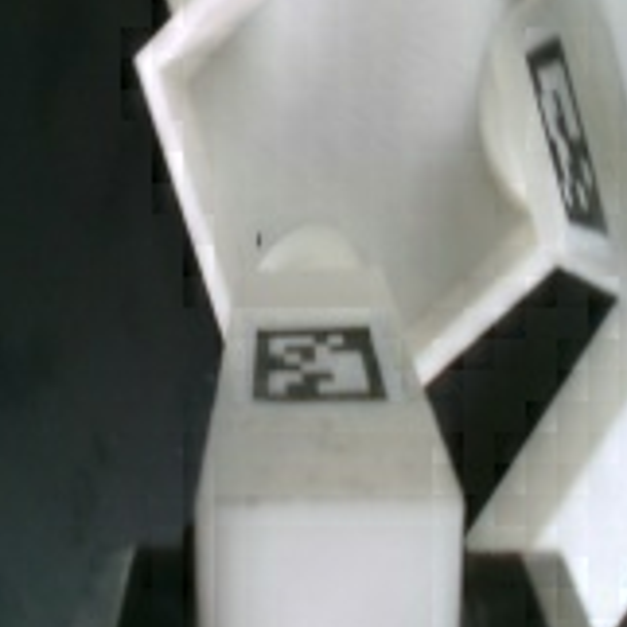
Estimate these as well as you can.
Q1. The spot at pixel 95,329 is how far from the camera?
A) 4.6 centimeters
B) 9.0 centimeters
C) 17.5 centimeters
A1. C)

Q2. Distance from camera: which is greater, the spot at pixel 91,286 or the spot at pixel 578,504?
A) the spot at pixel 578,504
B) the spot at pixel 91,286
A2. B)

Q3. What is the distance between the camera and the spot at pixel 297,258?
A) 2.2 centimeters
B) 4.3 centimeters
C) 16.7 centimeters
D) 8.5 centimeters
A3. C)

Q4. Checking: how far is the spot at pixel 138,29 from my camera right now?
A) 16.9 centimeters
B) 9.0 centimeters
C) 31.6 centimeters
D) 4.8 centimeters
A4. A)

Q5. What is the depth value of the spot at pixel 208,356?
A) 34.9 centimeters
B) 17.4 centimeters
C) 4.3 centimeters
D) 8.7 centimeters
A5. B)

Q6. Give me the direct distance from the spot at pixel 578,504 to the spot at pixel 91,286.
A) 8.9 centimeters
B) 13.0 centimeters
A6. B)

Q7. Based on this photo, what's the distance between the spot at pixel 138,29 and the spot at pixel 208,356?
A) 2.6 centimeters
B) 5.5 centimeters
C) 3.8 centimeters
D) 8.1 centimeters
A7. B)

